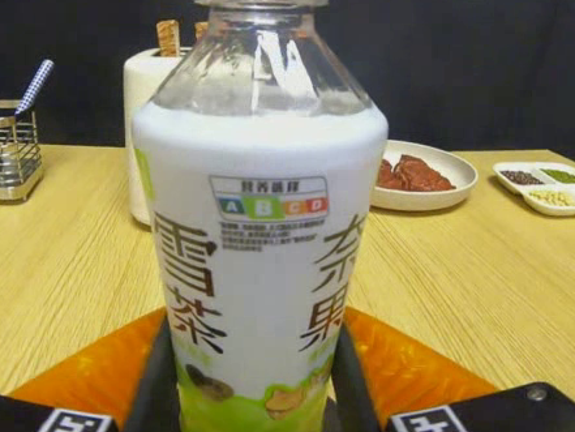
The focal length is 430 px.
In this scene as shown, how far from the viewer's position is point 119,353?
119mm

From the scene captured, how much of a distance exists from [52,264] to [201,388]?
0.20 meters

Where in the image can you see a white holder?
(140, 90)

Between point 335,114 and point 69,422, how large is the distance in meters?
0.10

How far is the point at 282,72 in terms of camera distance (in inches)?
3.15

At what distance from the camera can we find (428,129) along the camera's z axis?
2.186 ft

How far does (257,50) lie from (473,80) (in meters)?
0.68

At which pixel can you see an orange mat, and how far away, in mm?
(413, 370), 112 mm

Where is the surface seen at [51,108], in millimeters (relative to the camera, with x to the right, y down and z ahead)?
(-356, -171, 555)

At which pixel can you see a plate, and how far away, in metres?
(427, 176), 0.458 metres

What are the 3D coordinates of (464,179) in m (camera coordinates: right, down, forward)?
(0.203, -0.040, 0.460)

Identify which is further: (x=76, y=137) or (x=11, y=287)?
(x=76, y=137)

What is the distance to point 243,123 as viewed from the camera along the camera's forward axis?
0.07 metres

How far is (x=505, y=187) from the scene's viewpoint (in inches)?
18.56

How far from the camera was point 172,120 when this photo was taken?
0.253 ft

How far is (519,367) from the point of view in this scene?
209 mm

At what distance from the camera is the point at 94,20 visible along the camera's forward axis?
49.7 centimetres

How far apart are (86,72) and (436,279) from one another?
54.5 centimetres

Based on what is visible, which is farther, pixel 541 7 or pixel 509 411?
pixel 541 7

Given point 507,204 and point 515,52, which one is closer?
point 507,204

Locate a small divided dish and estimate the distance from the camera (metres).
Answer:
(557, 185), 0.456 metres
